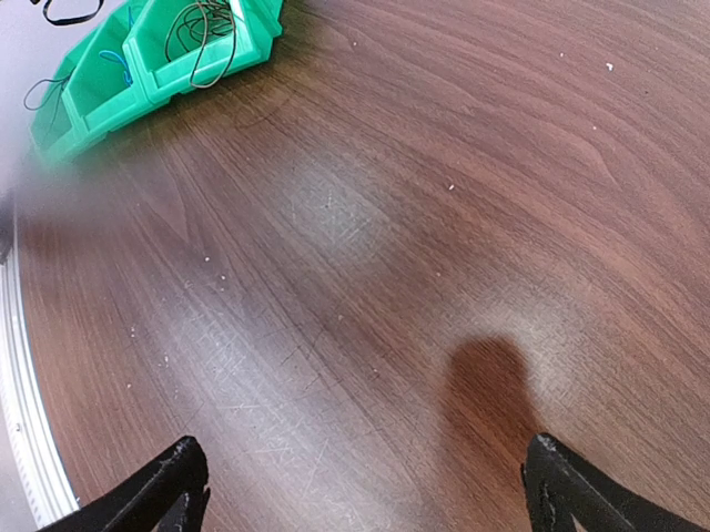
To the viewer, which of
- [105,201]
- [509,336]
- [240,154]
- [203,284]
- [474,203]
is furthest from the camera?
[105,201]

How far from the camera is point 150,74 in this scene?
10.53 inches

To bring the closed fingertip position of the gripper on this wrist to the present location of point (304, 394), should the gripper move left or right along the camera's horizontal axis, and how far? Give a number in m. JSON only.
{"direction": "left", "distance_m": 0.031}

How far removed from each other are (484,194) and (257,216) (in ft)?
0.453

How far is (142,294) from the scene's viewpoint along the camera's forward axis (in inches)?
10.09

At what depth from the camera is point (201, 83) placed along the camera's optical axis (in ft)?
0.901

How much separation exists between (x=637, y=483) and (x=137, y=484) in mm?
192

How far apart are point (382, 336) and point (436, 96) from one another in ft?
0.479

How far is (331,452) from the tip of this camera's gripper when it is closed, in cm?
9.4

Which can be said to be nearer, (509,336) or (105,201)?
(509,336)

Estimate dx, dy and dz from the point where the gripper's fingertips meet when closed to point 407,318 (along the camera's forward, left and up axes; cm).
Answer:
(9.0, -2.1, 2.8)

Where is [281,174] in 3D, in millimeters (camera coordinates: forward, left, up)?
(237, 52, 58)

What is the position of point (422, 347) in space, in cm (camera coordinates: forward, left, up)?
(17.5, -2.9, -4.0)

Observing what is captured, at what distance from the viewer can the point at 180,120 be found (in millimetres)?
305

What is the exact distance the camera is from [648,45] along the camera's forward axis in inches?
6.69

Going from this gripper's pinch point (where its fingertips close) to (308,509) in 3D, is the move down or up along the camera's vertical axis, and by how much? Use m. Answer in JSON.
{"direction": "down", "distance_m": 0.075}

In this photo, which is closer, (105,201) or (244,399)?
(244,399)

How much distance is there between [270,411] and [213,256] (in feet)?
0.357

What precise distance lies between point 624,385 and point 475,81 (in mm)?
189

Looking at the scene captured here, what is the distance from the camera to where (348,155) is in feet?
0.729

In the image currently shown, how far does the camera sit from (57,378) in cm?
28.0

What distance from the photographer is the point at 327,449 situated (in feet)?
0.577

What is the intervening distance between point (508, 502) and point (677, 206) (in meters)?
0.169

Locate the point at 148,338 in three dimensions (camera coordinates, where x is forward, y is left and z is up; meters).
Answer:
(0.241, 0.155, -0.055)

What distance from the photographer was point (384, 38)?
244mm

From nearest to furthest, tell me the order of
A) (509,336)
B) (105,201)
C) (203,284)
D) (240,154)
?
(509,336) → (203,284) → (240,154) → (105,201)

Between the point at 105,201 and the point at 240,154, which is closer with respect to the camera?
the point at 240,154
